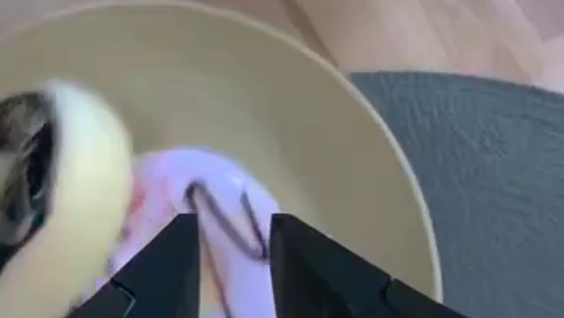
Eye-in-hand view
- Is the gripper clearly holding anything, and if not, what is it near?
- Not clearly; near a pinkish-white item
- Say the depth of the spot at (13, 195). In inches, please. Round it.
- roughly 5 inches
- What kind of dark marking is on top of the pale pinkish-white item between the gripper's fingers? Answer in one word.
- Zigzag
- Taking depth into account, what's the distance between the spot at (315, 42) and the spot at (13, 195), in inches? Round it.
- roughly 5 inches
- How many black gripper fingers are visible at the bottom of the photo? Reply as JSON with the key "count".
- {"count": 2}
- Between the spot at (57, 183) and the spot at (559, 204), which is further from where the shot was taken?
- the spot at (559, 204)
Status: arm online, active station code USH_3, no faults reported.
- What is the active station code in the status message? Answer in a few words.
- USH_3
